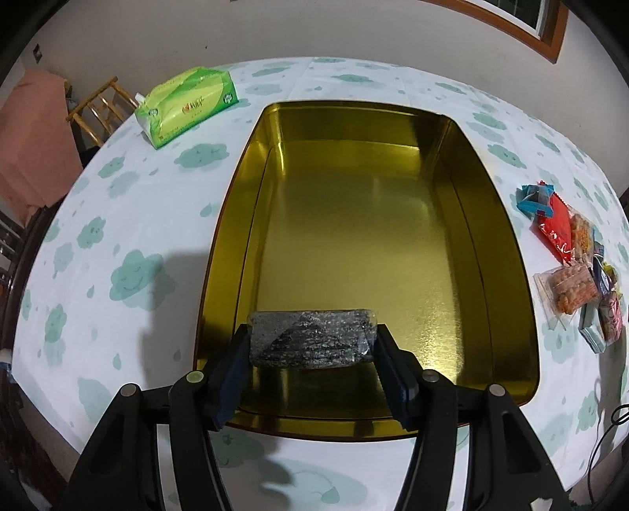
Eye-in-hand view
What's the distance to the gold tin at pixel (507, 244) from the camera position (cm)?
12 centimetres.
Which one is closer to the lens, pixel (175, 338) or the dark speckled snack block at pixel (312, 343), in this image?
The dark speckled snack block at pixel (312, 343).
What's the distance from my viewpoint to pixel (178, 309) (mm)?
153 millimetres.
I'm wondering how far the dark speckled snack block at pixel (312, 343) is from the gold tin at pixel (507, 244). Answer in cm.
13 centimetres.
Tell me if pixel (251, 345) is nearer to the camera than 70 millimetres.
Nope.
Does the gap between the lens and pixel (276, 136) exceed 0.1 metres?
Yep.
